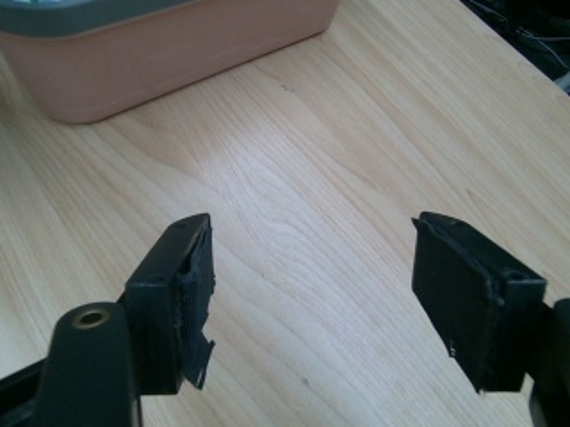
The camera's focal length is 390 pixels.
- Please report the distance between the lens and the spot at [488, 319]. Answer in millimeters. Tell me briefly.
- 71 mm, roughly.
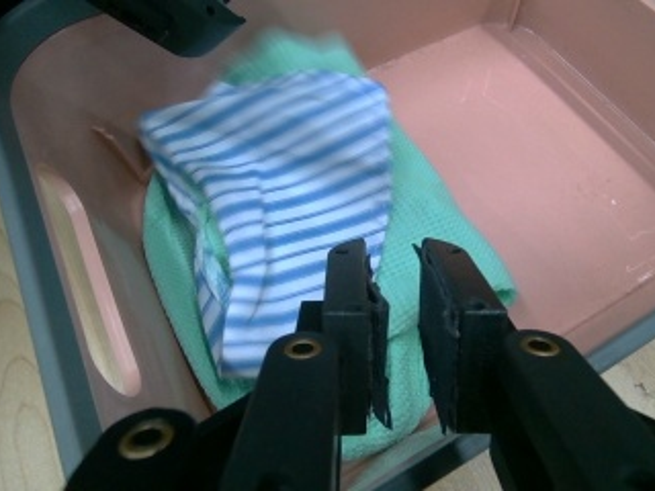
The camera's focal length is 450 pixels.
- Please report the distance between the lens and the spot at [31, 279]. Answer in millimeters. Tell me briefly.
- 116 mm, roughly.
